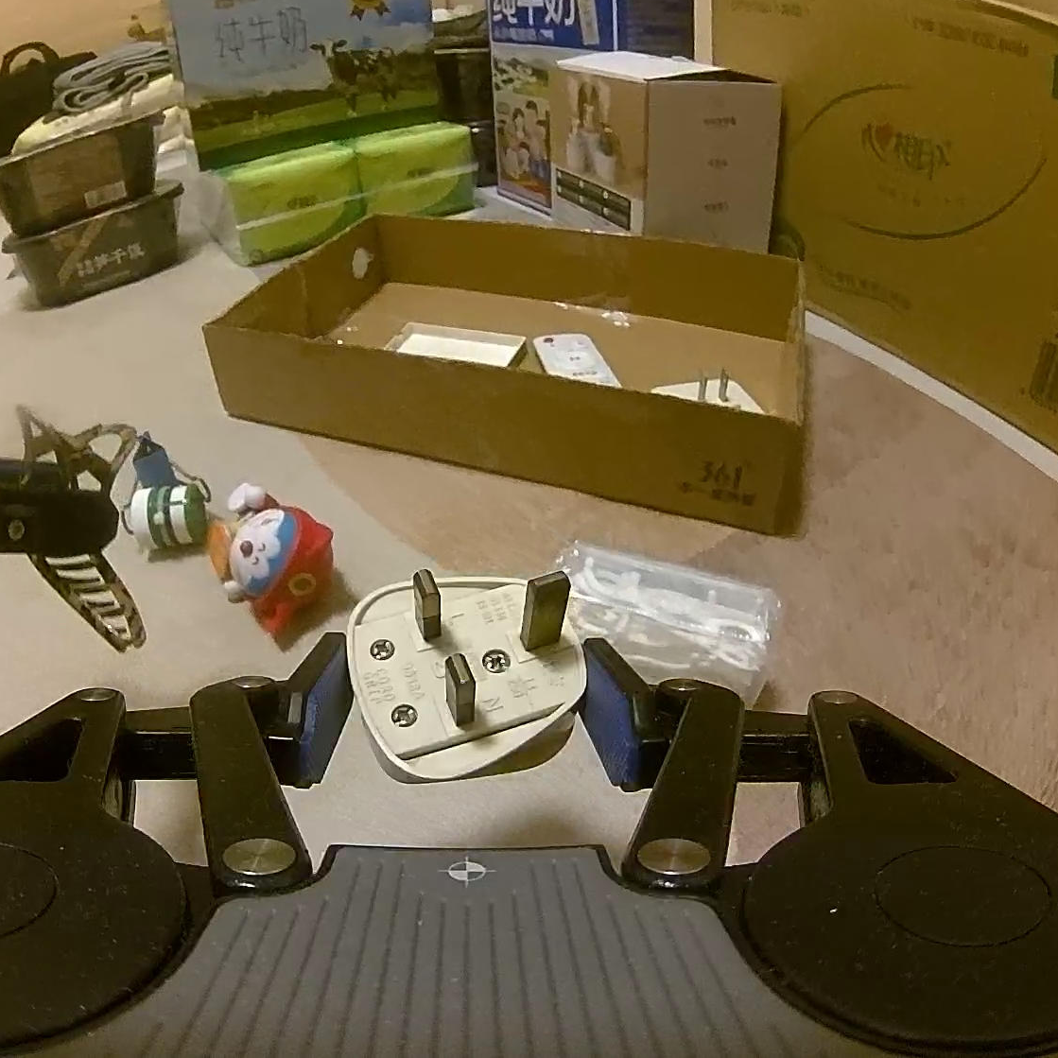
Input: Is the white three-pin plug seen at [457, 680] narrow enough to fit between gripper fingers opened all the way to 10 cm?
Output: Yes.
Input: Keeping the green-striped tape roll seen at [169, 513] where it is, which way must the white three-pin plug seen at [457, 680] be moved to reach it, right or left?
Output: left
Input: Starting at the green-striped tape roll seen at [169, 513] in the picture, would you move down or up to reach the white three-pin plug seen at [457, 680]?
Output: down
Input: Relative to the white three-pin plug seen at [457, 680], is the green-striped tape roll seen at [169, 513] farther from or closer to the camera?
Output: farther
